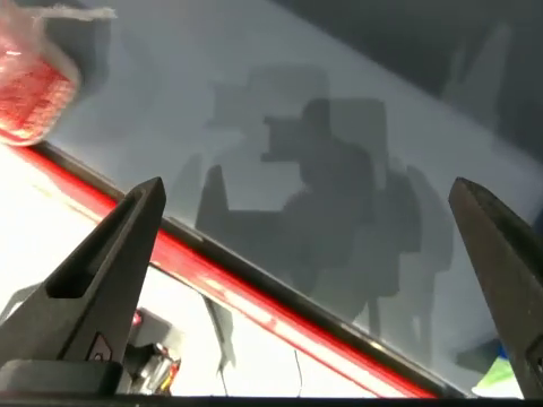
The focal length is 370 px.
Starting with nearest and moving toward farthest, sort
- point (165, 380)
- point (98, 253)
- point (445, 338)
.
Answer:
point (98, 253) < point (445, 338) < point (165, 380)

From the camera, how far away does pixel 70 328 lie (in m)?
0.07

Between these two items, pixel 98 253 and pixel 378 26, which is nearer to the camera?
pixel 98 253

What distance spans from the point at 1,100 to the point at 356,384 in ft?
0.72

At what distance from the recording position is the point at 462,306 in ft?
0.63

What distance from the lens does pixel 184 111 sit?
206 millimetres

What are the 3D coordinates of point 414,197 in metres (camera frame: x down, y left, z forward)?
(-0.003, -0.078, 0.200)

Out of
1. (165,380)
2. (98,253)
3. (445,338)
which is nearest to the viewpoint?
(98,253)

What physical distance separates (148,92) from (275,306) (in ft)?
0.44

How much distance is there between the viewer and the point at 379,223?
0.20 m

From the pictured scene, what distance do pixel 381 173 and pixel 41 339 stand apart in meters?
0.17

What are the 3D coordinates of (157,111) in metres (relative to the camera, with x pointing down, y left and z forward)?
(-0.050, 0.062, 0.205)

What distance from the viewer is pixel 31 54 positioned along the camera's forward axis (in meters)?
0.15

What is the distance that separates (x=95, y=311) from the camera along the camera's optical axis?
0.260 ft

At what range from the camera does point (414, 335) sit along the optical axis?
0.19 m

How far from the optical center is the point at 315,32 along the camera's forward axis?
0.698 feet

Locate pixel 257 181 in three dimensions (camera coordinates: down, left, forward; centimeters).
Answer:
(-1.2, 0.7, 20.0)

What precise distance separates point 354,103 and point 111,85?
135mm

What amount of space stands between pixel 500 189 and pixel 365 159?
0.07 meters

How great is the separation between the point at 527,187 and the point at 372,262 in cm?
9.6

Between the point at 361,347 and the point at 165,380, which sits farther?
the point at 165,380

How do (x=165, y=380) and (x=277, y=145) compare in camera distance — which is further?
(x=165, y=380)

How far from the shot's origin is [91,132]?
0.667 ft
